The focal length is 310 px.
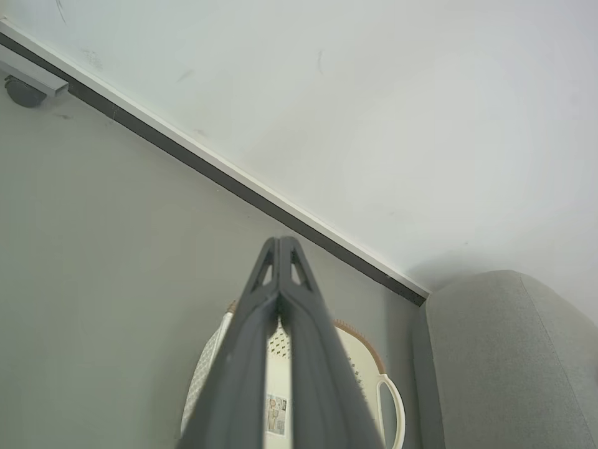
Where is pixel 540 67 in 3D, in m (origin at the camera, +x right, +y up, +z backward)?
(0.408, 0.266, -0.529)

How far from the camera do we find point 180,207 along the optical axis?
631 mm

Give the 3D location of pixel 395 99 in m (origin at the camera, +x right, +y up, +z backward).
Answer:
(0.180, 0.233, -0.585)

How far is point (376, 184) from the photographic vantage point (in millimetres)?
700

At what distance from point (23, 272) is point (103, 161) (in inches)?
10.48

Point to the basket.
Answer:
[365, 375]

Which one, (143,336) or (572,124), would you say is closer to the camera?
(143,336)

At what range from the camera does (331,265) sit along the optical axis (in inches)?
32.00

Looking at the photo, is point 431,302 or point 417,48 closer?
point 417,48

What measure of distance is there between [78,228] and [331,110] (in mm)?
508

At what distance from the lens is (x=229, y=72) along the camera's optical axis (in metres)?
0.578

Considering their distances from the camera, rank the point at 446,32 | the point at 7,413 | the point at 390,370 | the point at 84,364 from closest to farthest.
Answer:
the point at 7,413, the point at 84,364, the point at 446,32, the point at 390,370

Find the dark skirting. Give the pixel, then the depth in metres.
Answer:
[200,168], 0.711 metres

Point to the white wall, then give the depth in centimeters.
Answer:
(375, 112), 60.2 centimeters

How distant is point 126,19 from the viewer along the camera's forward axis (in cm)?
52.9

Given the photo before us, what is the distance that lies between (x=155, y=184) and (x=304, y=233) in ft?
1.250

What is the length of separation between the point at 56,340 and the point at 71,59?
1.808ft

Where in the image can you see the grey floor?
[32, 249]

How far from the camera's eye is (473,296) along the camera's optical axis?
26.99 inches

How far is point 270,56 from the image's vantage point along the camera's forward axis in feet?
1.823

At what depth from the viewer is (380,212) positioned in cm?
74.7
